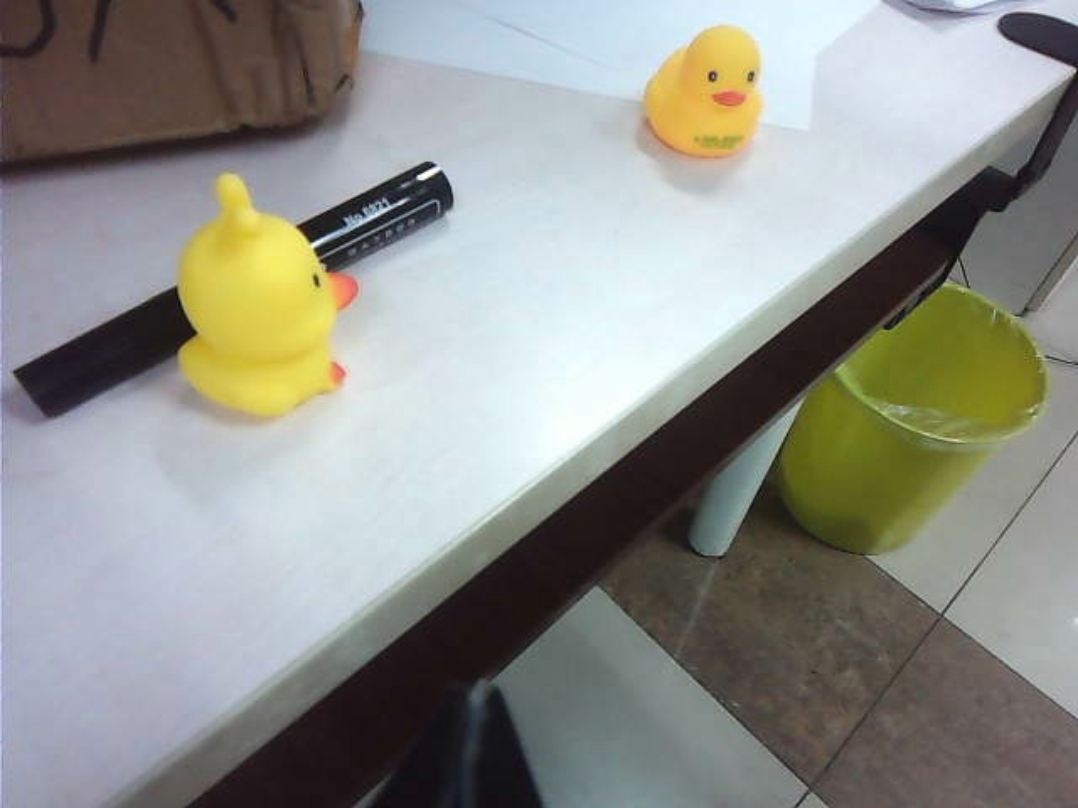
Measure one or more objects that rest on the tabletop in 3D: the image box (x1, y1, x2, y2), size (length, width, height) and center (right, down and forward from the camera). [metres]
yellow rubber duck: [179, 173, 359, 416]; [0.044, 0.024, 0.054]; [-0.067, -0.022, 0.192] m

